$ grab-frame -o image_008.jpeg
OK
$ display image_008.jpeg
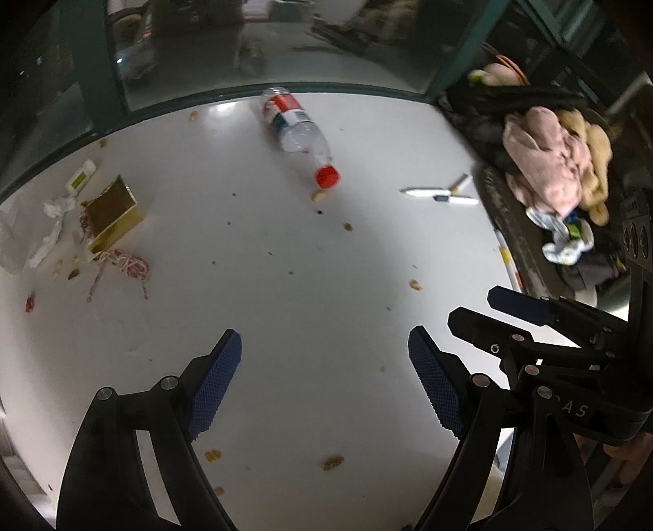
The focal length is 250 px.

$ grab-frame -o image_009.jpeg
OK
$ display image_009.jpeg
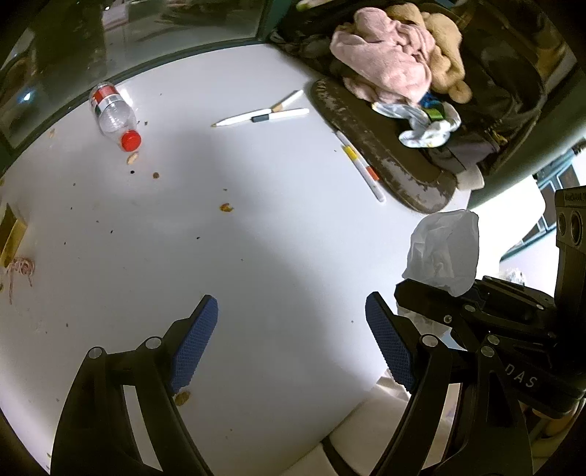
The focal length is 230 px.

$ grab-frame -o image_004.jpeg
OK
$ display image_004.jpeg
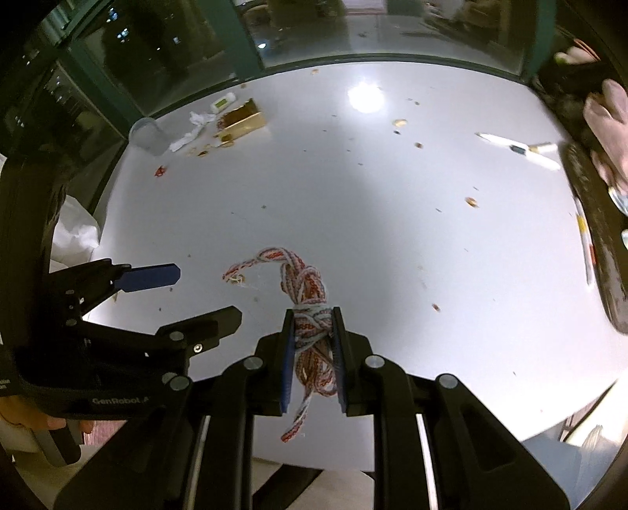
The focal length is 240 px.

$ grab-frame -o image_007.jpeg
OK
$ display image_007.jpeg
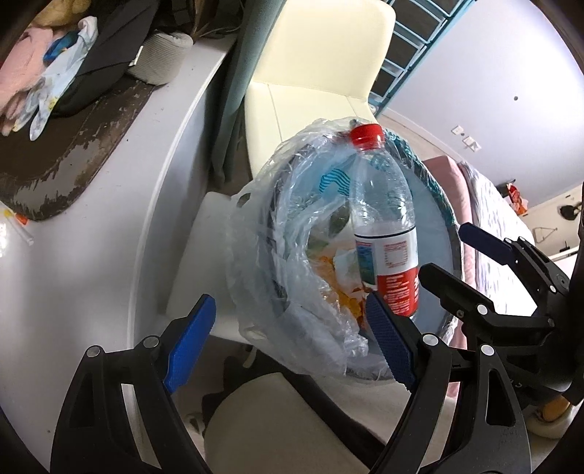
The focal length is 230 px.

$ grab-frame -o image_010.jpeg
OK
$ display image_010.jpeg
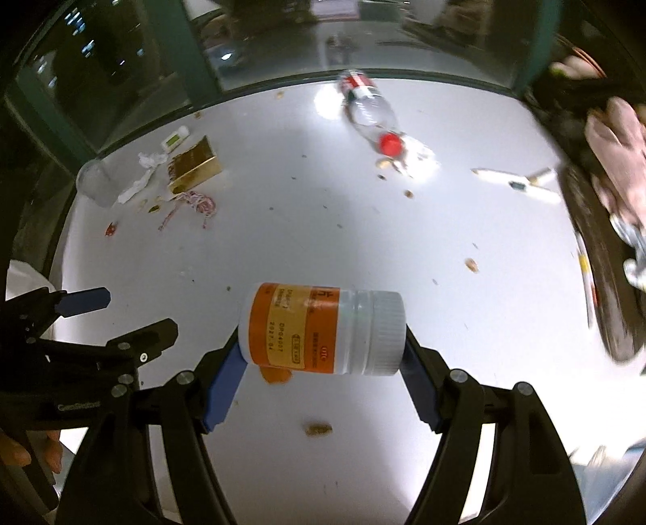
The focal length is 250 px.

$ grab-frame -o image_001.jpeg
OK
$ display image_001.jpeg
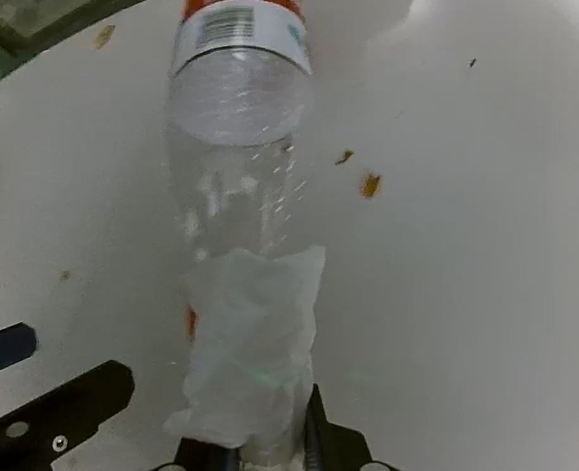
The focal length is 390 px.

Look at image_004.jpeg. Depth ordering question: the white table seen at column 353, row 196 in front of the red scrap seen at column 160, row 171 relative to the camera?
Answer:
Yes
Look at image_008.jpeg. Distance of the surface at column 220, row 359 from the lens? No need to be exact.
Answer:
Its depth is about 3in.
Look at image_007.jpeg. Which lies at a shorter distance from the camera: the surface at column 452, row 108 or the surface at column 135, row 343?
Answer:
The surface at column 135, row 343 is closest.
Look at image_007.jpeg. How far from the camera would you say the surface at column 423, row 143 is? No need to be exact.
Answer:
About 59in from the camera.
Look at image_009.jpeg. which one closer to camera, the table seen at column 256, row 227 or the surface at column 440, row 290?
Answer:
The surface at column 440, row 290, by the look of it.
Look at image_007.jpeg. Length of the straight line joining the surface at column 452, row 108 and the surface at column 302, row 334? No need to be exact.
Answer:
Looks like 75in.
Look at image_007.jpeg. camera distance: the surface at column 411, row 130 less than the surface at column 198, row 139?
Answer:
No
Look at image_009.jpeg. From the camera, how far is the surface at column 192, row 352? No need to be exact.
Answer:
Approximately 3in.
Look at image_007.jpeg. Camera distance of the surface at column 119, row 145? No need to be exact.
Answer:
Somewhere near 9in.
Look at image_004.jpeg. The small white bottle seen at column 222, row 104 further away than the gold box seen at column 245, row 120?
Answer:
Yes
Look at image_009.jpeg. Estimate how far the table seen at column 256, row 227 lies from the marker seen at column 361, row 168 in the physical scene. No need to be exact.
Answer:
It comes to 9in.
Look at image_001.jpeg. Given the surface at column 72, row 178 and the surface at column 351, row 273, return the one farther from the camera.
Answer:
The surface at column 72, row 178 is more distant.
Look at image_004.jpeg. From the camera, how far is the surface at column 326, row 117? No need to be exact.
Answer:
It's 15in away.
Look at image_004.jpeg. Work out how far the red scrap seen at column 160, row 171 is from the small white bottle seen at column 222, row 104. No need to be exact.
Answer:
Estimated: 8in.
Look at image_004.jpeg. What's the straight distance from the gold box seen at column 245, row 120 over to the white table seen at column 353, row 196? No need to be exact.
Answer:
Straight line: 10in.
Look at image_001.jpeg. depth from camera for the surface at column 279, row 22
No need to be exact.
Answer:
The depth is 6in.
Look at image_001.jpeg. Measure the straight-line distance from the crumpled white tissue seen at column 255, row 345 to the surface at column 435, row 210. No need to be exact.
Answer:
Around 4in, point to point.
